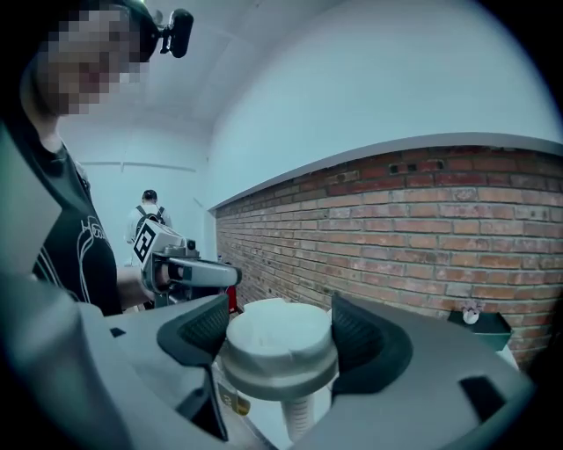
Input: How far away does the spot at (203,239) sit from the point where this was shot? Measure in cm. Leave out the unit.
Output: 198.3
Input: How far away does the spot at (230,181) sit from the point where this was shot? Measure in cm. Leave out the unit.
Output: 124.1
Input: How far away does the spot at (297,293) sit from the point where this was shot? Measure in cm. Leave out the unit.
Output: 80.1
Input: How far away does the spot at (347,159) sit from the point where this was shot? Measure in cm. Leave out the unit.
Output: 50.7
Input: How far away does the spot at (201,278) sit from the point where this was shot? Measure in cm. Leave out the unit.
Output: 13.8
